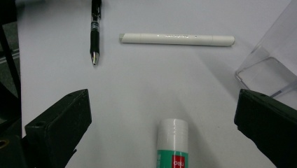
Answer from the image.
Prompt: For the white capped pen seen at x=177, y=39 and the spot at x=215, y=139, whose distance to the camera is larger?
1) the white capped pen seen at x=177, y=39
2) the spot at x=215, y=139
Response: 1) the white capped pen seen at x=177, y=39

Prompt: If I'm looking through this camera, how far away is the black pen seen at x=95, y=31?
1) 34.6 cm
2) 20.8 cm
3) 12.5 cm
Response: 2) 20.8 cm

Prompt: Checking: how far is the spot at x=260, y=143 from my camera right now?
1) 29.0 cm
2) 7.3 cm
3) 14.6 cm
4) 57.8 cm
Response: 2) 7.3 cm

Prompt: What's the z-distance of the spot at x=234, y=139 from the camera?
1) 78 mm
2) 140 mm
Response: 2) 140 mm

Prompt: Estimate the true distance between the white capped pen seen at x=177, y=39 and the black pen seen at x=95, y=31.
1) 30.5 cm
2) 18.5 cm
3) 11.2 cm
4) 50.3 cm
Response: 3) 11.2 cm

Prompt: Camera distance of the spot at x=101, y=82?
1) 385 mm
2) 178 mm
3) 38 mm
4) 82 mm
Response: 2) 178 mm

